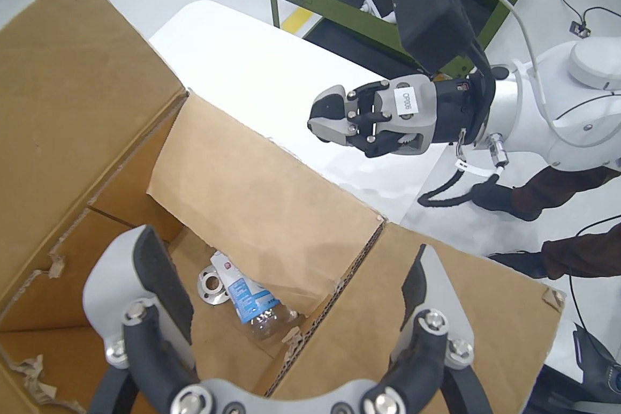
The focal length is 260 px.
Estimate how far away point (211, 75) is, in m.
0.460
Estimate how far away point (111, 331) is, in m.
0.081
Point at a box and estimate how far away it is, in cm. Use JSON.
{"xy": [30, 225], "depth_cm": 22.0}
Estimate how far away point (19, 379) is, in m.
0.199
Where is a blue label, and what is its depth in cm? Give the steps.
Pixel: (249, 305)
Endpoints: (241, 278), (261, 313)
Size in the image = √((261 - 241)² + (313 - 278)²) = 40 px
Real size ≈ 4.6 cm
Distance from the camera = focal length · real size / size in the image = 260 · 4.6 / 40 = 29.9 cm
